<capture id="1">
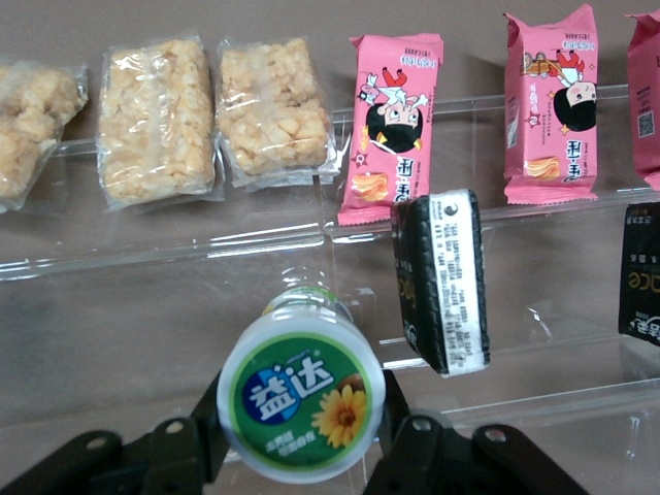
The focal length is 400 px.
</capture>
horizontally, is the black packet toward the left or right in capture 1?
right
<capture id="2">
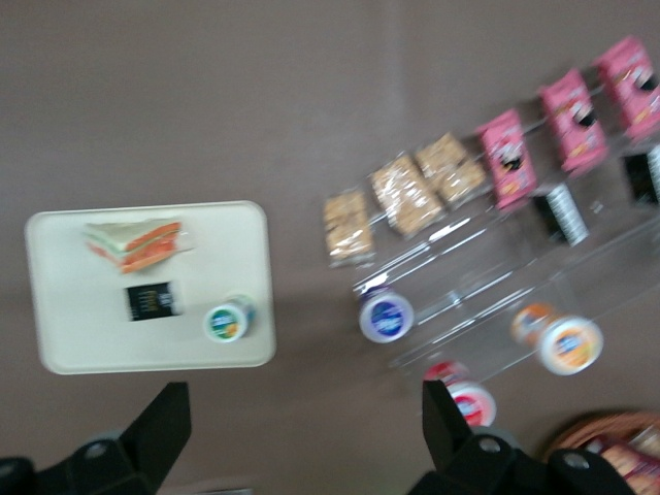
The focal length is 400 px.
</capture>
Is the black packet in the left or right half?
left
